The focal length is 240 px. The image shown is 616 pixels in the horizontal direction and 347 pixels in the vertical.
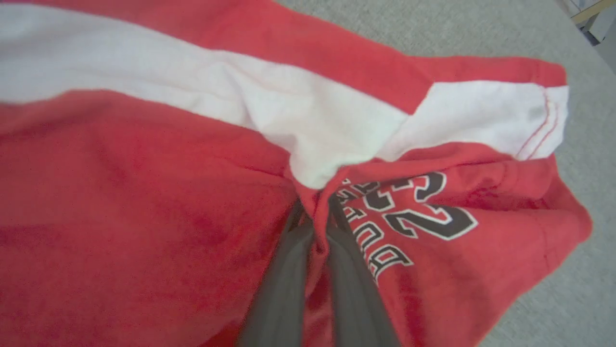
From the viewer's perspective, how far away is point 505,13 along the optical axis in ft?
0.372

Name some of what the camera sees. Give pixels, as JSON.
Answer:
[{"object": "shorts", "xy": [144, 193]}]

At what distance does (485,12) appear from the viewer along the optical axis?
11.1cm

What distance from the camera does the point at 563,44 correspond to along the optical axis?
4.74 inches

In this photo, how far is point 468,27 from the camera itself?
10.8cm

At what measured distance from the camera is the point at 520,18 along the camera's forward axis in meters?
0.115

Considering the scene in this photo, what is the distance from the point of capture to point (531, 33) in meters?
0.116

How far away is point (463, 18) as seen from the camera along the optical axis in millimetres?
108
